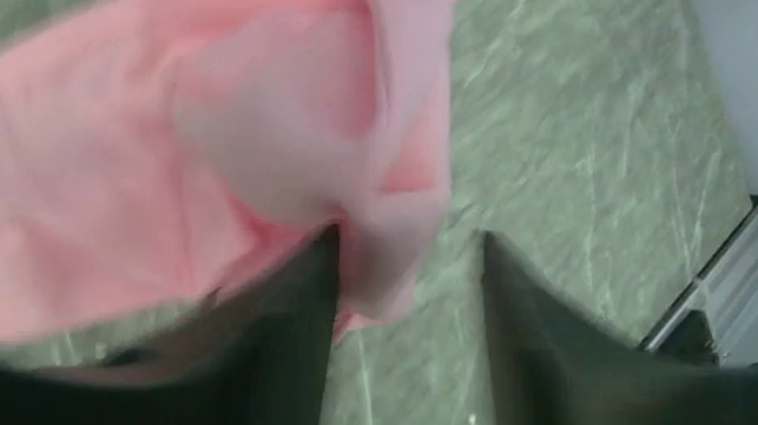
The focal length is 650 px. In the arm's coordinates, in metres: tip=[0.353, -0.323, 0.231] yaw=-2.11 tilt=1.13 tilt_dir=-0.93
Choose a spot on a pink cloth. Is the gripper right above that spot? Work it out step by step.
Pink cloth: pixel (162, 140)
Spot straight below the gripper: (152, 235)
Error right in the picture ≈ 0.000 m
Error up in the picture ≈ 0.047 m
Picture right, in the arm's axes = (cos(yaw), sin(yaw)) = (cos(-2.11), sin(-2.11)) = (-0.513, -0.858)
Picture up, in the arm's axes = (-sin(yaw), cos(yaw)) = (0.858, -0.513)
Move = error right * picture right + error up * picture up = 0.000 * (-0.513, -0.858) + 0.047 * (0.858, -0.513) = (0.040, -0.024) m
Goal = tip + move = (0.353, -0.323) + (0.040, -0.024) = (0.393, -0.347) m
Distance to move = sqrt(0.040^2 + (-0.024)^2) = 0.047 m
Lined up (within 0.02 m)? 0.047 >= 0.02, so no
